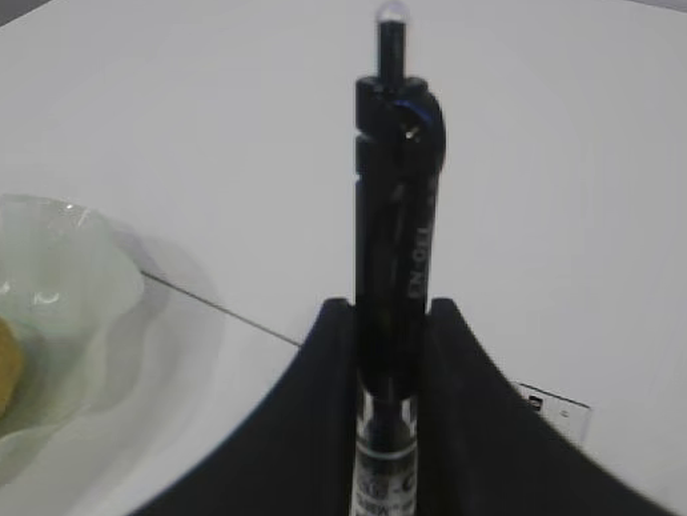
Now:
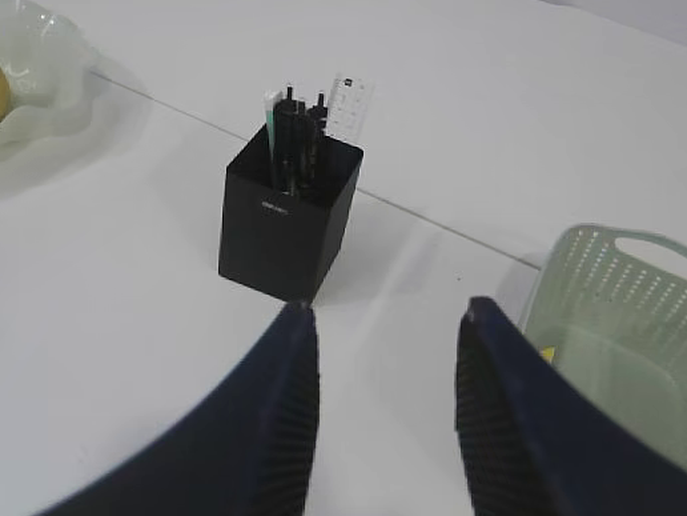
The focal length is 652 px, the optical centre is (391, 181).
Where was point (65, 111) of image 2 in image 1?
[98, 377]
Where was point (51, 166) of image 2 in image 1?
[80, 476]
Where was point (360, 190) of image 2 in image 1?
hidden
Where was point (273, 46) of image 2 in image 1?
hidden
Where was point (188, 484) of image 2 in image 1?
on the gripper
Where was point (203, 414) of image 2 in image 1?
on the gripper
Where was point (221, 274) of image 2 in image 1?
out of view
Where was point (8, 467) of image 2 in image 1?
out of view
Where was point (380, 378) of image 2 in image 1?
out of view
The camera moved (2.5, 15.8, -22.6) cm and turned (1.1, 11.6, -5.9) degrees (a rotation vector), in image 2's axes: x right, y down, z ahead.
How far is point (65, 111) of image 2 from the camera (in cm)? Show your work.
Match in image 1: (98, 377)
Lens distortion: small
Without the rotation = (98, 377) rotated by (-1.1, -11.6, 5.9) degrees = (-105, 374)
Parallax in y = 374 - 111 = 263 px
Pixels from centre = 374 - 181 = 193 px
Depth = (focal length × move down - pixels from centre × move ahead) / parallax = (652 × 15.8 - 193 × (-22.6)) / 263 = (10301.6 - (-4361.8)) / 263 = 14663.4 / 263 = 55.8 cm
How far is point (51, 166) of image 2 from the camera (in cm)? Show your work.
Match in image 1: (80, 476)
Lens distortion: small
Without the rotation = (80, 476) rotated by (-1.1, -11.6, 5.9) degrees = (-142, 487)
Parallax in y = 487 - 166 = 321 px
Pixels from centre = 487 - 181 = 306 px
Depth = (focal length × move down - pixels from centre × move ahead) / parallax = (652 × 15.8 - 306 × (-22.6)) / 321 = (10301.6 - (-6915.6)) / 321 = 17217.2 / 321 = 53.6 cm
